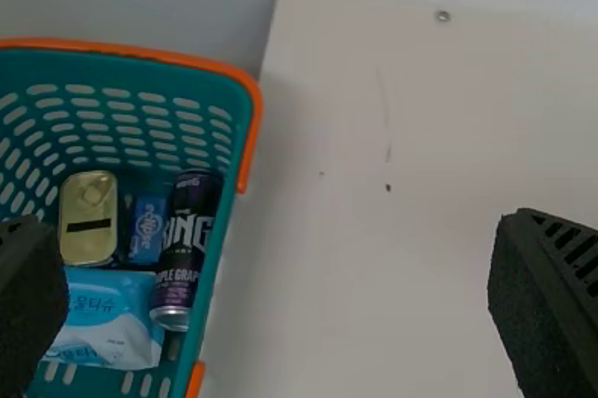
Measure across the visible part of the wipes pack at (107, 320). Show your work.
Physical size: about 8.6 cm
Opposite edges: (102, 365), (113, 271)
Apparent size = sqrt((113 - 102)^2 + (365 - 271)^2) = 95 px
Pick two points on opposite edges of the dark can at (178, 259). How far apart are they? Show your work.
Physical size: about 15.9 cm
Opposite edges: (162, 326), (201, 170)
Apparent size = sqrt((201 - 162)^2 + (326 - 170)^2) = 161 px
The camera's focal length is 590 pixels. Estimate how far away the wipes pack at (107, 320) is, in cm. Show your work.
Depth = focal length * physical size / apparent size = 590 * 8.6 / 95 = 53.4 cm
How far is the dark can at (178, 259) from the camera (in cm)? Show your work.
Depth = focal length * physical size / apparent size = 590 * 15.9 / 161 = 58.3 cm
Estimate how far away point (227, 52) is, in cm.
70.9
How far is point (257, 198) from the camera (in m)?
0.495
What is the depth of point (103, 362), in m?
0.539
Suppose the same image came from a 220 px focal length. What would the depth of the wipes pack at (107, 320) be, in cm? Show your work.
Depth = focal length * physical size / apparent size = 220 * 8.6 / 95 = 19.9 cm
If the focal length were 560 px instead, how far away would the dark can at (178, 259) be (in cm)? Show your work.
Depth = focal length * physical size / apparent size = 560 * 15.9 / 161 = 55.3 cm
